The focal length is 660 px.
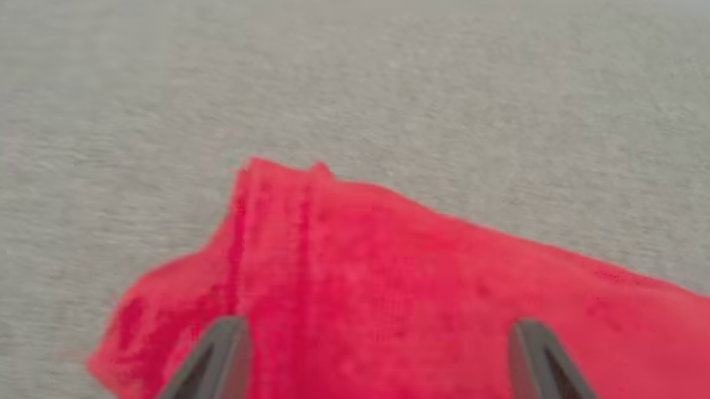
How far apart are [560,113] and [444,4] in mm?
85

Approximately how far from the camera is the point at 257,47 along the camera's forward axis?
0.982 ft

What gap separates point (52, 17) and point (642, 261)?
275mm

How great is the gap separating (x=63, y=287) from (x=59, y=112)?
0.086 m

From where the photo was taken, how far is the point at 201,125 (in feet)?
0.877

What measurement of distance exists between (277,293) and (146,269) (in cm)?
5.7

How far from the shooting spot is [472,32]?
30.6cm

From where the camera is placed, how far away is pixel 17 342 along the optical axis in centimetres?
20.2

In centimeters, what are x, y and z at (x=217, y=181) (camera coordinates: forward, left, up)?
(24.9, 5.2, 0.6)

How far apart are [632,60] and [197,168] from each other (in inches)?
7.81

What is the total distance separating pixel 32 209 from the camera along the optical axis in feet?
0.765

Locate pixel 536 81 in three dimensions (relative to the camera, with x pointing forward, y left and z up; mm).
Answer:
(287, -80, 51)

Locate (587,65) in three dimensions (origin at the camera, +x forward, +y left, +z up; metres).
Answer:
(0.294, -0.104, 0.060)

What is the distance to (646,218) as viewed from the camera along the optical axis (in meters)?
0.240

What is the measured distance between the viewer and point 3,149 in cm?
25.0

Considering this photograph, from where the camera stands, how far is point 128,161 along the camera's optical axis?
0.824 feet

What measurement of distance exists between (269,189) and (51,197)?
0.272 ft

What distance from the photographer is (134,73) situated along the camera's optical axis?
284mm
